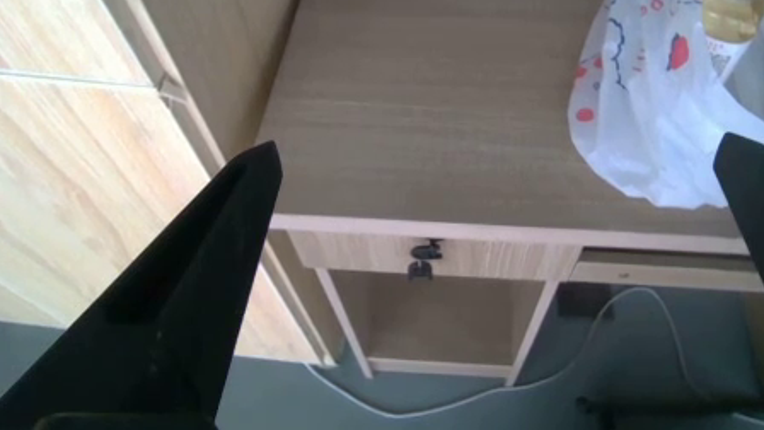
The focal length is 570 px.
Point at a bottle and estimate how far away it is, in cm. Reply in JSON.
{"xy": [734, 5], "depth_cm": 41.5}
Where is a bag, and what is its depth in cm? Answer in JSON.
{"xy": [654, 108], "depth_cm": 44.1}
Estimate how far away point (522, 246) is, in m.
0.533
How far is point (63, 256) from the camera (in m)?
0.715
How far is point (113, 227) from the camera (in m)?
0.621
